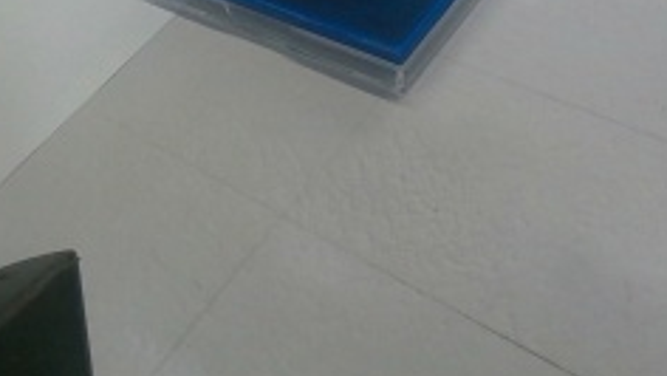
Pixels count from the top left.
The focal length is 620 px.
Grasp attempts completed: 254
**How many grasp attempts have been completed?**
A total of 254 grasp attempts have been completed.

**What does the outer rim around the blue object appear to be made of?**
Clear plastic

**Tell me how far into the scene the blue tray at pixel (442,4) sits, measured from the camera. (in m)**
0.241 meters

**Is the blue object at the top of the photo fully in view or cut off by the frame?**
It is cut off by the top edge of the frame.

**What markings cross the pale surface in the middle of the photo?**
Thin, straight lines resembling tile joints

